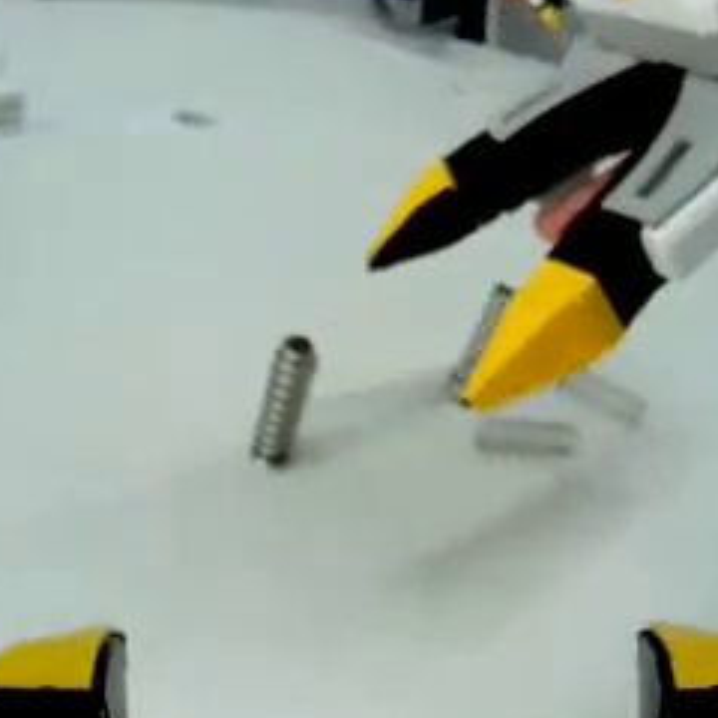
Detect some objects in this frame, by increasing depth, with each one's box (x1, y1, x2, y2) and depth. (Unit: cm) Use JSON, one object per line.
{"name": "metal spring", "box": [251, 335, 317, 467], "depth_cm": 22.4}
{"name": "metal spring", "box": [473, 416, 580, 458], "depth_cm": 28.3}
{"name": "metal spring", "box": [559, 371, 646, 428], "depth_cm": 33.5}

